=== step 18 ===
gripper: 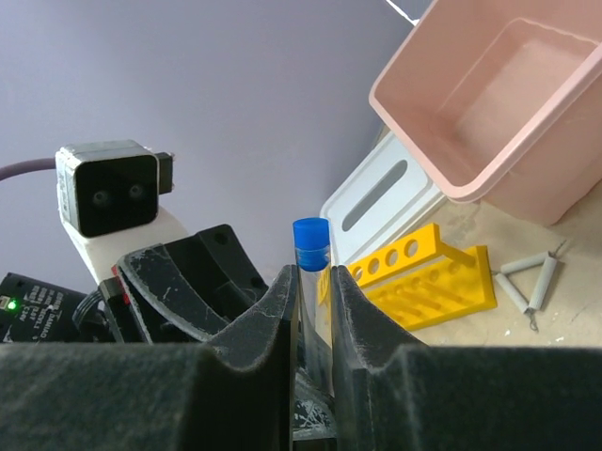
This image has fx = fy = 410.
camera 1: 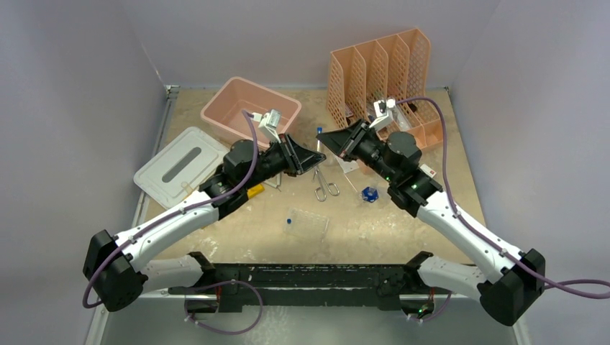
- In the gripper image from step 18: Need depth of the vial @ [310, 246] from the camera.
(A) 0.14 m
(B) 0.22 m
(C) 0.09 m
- A
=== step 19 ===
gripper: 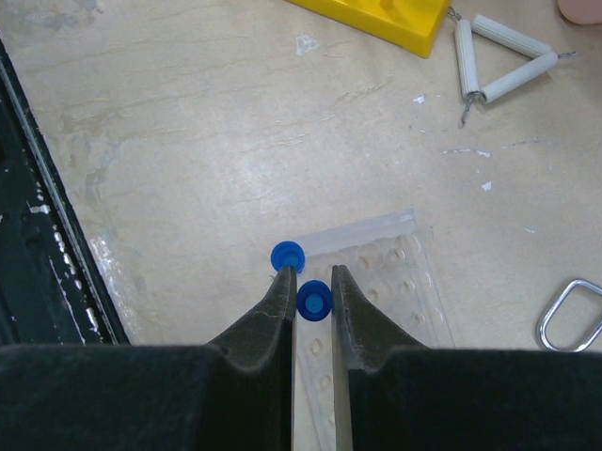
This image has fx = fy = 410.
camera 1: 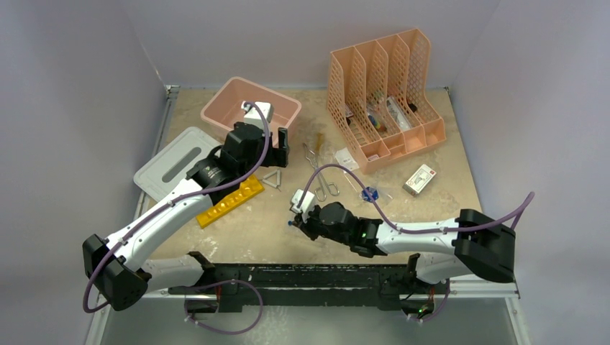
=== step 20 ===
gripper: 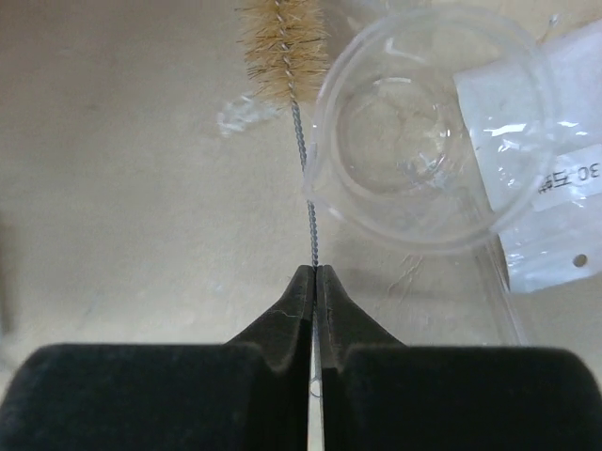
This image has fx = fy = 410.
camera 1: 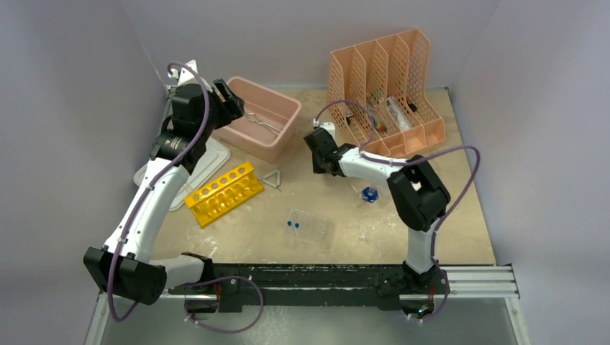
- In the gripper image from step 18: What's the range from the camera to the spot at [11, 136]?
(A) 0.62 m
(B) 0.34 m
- A
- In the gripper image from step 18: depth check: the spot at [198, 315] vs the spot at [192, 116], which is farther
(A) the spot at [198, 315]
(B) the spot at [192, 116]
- B
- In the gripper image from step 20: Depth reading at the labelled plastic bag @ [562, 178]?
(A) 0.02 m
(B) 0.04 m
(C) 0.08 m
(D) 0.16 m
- D
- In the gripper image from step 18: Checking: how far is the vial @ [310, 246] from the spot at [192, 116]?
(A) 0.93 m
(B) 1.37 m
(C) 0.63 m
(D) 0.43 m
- C
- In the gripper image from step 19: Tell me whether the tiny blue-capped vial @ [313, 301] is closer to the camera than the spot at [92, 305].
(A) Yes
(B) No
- A
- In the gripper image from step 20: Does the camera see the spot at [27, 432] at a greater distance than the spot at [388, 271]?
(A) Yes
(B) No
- B
